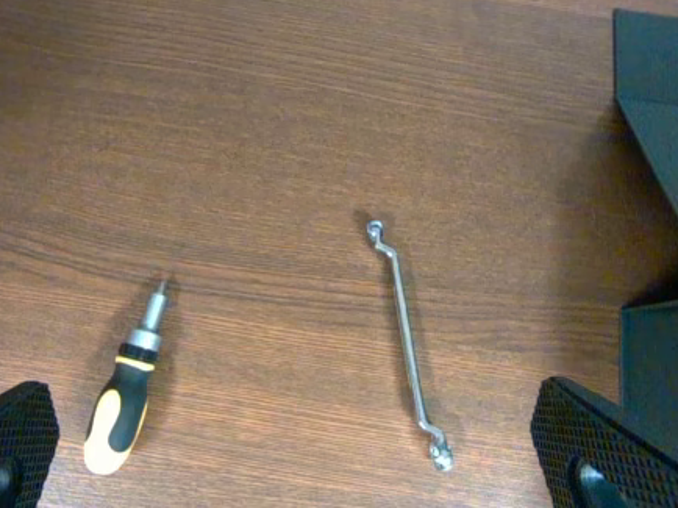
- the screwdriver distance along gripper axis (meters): 0.15
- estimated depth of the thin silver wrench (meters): 0.31
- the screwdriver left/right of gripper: left
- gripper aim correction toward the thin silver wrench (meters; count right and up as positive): (0.09, -0.19)
